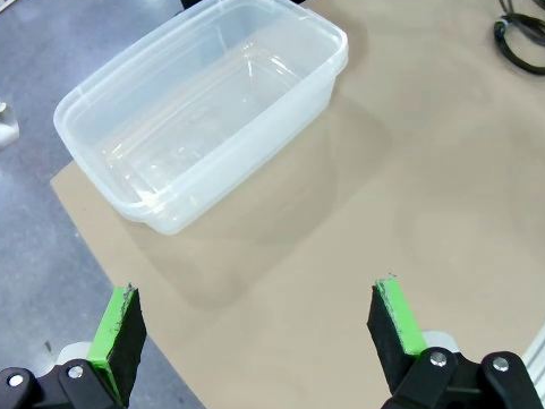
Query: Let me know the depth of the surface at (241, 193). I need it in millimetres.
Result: 505 mm.
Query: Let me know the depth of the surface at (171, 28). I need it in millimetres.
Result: 495 mm.
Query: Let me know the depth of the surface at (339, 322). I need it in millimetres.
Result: 429 mm.
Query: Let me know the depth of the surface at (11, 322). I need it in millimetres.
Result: 1338 mm.
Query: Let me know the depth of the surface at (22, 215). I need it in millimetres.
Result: 1543 mm.
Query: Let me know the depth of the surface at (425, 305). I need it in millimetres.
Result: 429 mm.
